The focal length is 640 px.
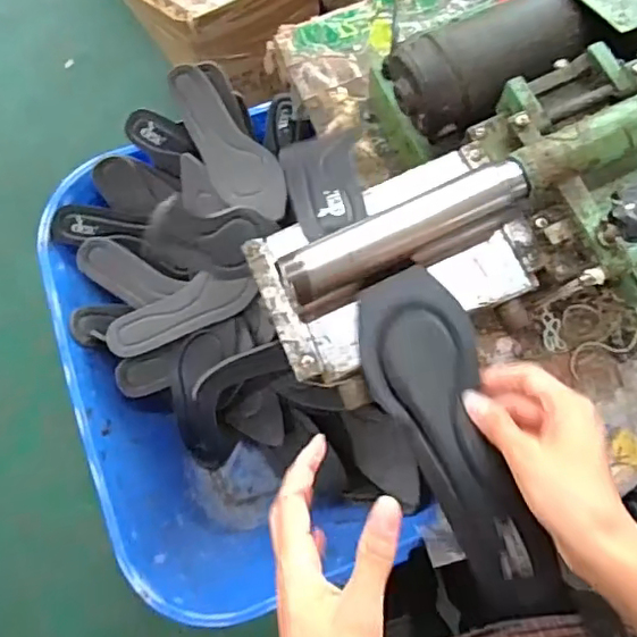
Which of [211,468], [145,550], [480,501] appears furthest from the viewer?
[211,468]

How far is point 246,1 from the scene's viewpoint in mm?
1042

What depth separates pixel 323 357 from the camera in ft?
1.519

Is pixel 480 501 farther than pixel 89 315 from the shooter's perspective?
No

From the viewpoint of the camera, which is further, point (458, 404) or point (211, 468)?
point (211, 468)

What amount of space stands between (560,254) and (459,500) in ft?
0.609

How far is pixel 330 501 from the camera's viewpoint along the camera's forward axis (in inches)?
34.37

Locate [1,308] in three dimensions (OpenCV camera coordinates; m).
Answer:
(-0.687, -0.032, 1.411)

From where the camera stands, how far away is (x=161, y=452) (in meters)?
0.870

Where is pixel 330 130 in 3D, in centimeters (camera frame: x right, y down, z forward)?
(1.5, -21.8, 71.1)

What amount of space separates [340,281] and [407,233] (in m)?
0.056

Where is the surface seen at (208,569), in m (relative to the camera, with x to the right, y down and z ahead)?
(-0.131, 0.293, 0.821)

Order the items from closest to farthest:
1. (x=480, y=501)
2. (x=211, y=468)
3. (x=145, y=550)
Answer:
(x=480, y=501)
(x=145, y=550)
(x=211, y=468)

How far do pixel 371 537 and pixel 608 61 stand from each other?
1.241 ft

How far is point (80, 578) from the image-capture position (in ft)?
4.372

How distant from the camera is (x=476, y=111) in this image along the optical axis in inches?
21.29

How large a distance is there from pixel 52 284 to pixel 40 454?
0.696m

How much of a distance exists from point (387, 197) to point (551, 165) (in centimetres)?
12.1

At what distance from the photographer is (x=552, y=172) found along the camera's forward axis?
0.430 metres

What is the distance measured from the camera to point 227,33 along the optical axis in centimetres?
108.1

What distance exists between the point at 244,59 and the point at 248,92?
6.6 cm

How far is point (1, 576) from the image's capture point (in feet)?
4.439

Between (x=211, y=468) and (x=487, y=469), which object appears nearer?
(x=487, y=469)
